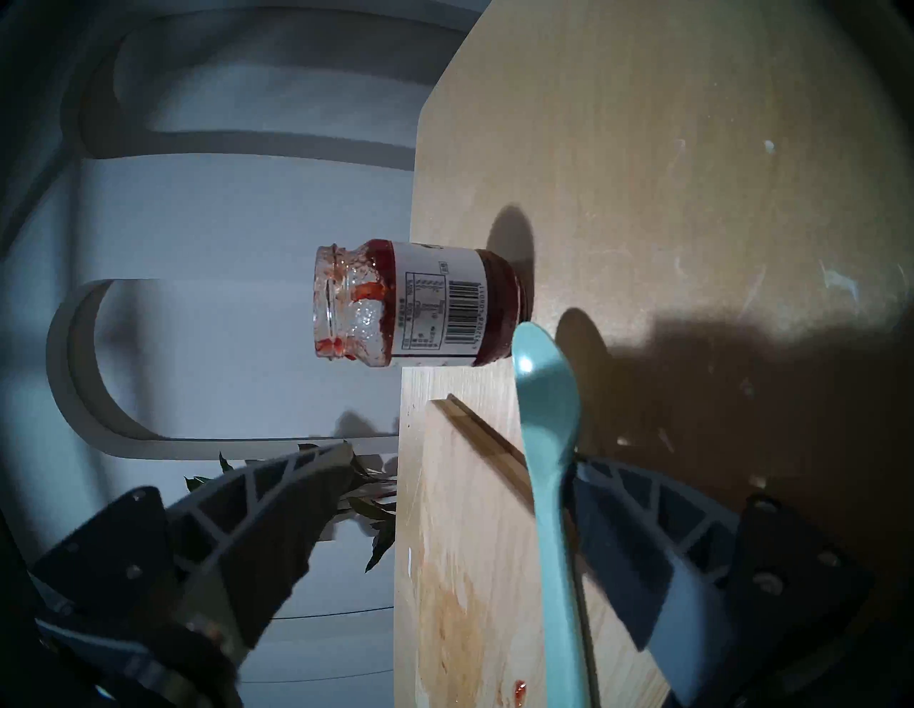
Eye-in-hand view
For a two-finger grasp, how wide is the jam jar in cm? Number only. 5.1
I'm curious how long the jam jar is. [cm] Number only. 9.0
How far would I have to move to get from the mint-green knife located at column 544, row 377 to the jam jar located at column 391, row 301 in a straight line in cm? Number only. 6.4
